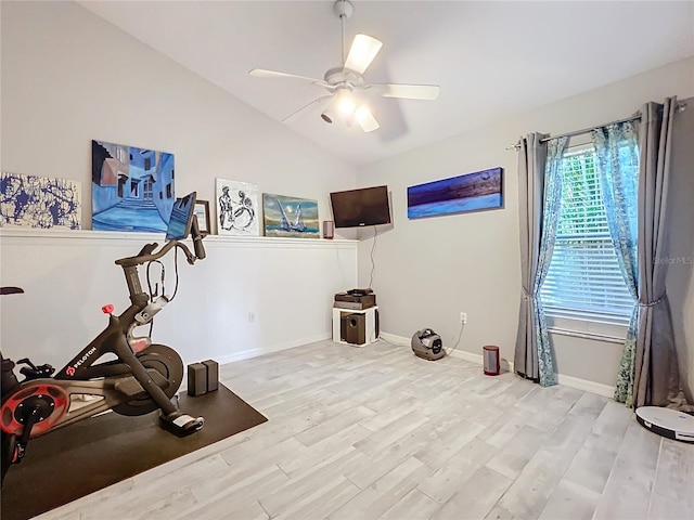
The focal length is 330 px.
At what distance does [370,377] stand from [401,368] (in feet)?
1.30

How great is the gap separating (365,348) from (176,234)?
2543mm

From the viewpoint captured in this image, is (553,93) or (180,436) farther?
(553,93)

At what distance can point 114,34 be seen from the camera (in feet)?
9.64

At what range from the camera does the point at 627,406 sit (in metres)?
2.41

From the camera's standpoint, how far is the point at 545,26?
7.24 feet

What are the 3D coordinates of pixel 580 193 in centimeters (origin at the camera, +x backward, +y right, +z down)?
(-278, 196, -56)

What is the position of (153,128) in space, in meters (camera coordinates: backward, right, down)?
(-3.16, -1.85, -1.26)

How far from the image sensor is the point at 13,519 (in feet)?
4.70

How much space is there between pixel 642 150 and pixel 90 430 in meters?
4.26

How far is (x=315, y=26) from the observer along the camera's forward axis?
2.55m

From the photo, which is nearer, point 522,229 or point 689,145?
point 689,145

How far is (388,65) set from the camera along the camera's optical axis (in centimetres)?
278

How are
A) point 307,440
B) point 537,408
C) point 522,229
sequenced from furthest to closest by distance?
point 522,229 > point 537,408 > point 307,440

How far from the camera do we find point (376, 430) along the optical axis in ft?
7.04

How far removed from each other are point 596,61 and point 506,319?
221 centimetres

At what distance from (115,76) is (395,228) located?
3238mm

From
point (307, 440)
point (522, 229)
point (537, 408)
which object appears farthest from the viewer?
point (522, 229)

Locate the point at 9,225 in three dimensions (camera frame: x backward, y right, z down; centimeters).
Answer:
(-249, -254, -26)

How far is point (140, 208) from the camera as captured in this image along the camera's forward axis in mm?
3068

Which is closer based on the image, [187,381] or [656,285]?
[656,285]

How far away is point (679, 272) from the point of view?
2301 mm

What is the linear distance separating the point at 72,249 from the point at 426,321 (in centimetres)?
352
